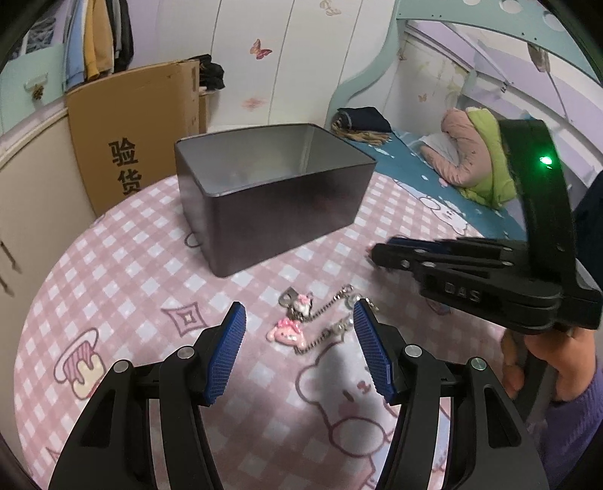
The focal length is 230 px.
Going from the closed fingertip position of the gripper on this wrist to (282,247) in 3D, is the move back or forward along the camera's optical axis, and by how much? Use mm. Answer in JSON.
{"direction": "forward", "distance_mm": 45}

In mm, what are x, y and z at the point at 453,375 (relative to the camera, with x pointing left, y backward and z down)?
(-57, -62, 46)

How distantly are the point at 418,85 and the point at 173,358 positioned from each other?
196.7 cm

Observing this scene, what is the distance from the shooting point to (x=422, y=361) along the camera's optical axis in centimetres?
6.6

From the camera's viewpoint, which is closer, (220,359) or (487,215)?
(220,359)

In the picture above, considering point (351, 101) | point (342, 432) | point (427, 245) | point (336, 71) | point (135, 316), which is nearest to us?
point (342, 432)

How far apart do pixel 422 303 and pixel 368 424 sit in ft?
0.353

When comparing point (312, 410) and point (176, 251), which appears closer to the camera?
point (312, 410)

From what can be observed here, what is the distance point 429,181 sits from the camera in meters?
1.092

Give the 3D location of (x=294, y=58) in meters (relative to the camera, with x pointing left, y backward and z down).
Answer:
(0.018, -1.020, -1.127)

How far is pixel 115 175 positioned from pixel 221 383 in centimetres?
87.5

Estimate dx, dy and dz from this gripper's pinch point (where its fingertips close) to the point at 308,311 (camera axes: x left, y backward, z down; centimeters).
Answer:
(-0.7, -2.0, 0.5)

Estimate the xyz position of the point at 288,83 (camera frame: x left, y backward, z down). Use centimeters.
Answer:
(5.7, -114.0, -101.3)

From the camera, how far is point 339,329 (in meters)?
0.145

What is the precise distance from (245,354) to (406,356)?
91mm

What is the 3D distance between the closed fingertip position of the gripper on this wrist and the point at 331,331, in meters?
0.031

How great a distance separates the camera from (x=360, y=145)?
3.934 ft

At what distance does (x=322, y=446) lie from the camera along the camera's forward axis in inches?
3.64

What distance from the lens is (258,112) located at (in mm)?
1244

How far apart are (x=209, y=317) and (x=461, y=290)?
143 mm

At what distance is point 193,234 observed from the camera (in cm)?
18.0

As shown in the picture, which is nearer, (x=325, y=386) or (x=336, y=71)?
(x=325, y=386)

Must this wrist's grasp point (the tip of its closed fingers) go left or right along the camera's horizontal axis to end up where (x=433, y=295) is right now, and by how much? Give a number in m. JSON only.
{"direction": "right", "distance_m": 0.073}

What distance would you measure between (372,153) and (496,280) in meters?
1.243

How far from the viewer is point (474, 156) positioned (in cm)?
97.3

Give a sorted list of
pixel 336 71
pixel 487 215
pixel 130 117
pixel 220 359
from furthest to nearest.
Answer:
pixel 336 71 → pixel 487 215 → pixel 130 117 → pixel 220 359

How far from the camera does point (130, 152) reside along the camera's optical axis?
0.572 metres
